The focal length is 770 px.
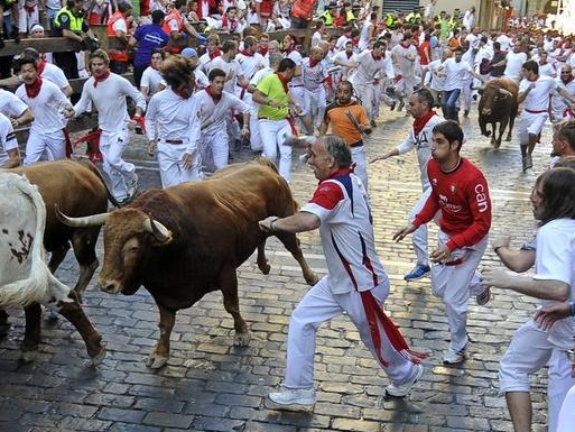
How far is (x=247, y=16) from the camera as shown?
2485cm

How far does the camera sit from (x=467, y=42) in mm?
29498

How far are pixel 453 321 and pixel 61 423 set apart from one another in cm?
314

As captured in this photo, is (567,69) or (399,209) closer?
(399,209)

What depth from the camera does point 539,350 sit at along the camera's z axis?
15.4 ft

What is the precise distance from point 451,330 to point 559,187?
218cm

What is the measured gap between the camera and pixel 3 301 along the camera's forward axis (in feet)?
18.1

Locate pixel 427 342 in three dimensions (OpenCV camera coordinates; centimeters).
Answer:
(125, 113, 688)

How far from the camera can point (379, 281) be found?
18.2ft

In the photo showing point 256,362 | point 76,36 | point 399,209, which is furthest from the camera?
point 76,36

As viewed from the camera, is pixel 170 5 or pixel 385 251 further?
pixel 170 5

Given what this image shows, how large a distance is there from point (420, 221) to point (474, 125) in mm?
14998

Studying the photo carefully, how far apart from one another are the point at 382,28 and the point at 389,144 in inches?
549

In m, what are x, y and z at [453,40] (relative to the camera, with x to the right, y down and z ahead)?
(6.04, -6.37, 28.01)

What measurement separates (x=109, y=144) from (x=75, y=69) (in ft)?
17.1

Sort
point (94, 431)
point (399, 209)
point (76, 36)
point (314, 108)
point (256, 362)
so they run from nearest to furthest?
point (94, 431) → point (256, 362) → point (399, 209) → point (76, 36) → point (314, 108)

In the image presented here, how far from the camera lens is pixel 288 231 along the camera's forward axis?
5.17 m

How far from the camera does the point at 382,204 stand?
1180 cm

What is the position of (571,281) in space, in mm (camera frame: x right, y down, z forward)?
(1637, 375, 4430)

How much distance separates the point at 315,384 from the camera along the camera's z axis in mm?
6032

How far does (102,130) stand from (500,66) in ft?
60.3

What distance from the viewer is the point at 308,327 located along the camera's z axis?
551 cm

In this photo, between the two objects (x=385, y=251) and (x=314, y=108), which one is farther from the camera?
(x=314, y=108)
